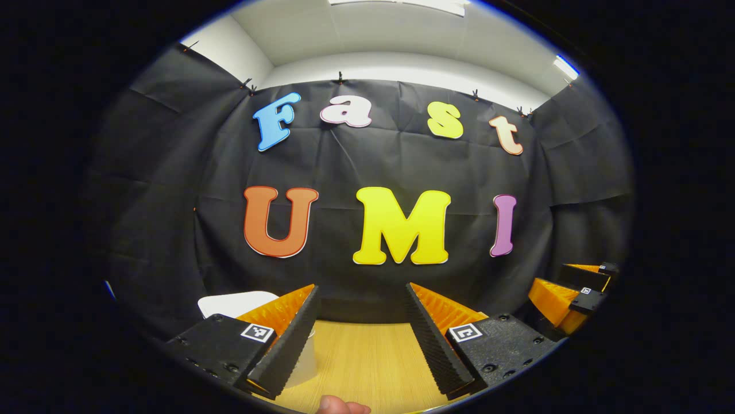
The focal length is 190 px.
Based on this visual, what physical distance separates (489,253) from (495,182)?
0.320 m

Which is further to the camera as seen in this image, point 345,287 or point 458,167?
point 458,167

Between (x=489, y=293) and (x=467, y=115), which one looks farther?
(x=467, y=115)

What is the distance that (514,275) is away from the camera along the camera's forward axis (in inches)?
22.23

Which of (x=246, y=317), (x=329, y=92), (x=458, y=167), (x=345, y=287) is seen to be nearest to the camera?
(x=246, y=317)

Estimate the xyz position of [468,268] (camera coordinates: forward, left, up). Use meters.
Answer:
(0.570, -0.374, -0.236)

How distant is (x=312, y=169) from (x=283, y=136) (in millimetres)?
235

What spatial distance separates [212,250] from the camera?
0.553 m

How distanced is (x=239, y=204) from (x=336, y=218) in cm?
40.7

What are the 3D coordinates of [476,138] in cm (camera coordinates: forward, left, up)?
(66.4, -49.9, 37.4)

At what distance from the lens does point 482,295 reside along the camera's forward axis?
1.897ft

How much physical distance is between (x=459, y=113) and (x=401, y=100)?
0.304 meters

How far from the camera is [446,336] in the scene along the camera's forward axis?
6.6 centimetres

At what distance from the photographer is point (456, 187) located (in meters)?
0.613

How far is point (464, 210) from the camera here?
596 mm

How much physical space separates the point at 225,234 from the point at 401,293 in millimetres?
710

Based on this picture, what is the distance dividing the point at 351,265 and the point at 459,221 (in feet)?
1.348

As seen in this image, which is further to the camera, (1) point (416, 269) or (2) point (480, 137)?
(2) point (480, 137)

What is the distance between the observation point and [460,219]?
1.938ft

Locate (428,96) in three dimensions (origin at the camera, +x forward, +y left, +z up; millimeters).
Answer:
(736, -317, 675)

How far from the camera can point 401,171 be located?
63.6cm

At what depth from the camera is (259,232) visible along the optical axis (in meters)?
0.581

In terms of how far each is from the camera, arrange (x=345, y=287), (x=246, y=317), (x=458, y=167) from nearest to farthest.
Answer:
(x=246, y=317) < (x=345, y=287) < (x=458, y=167)
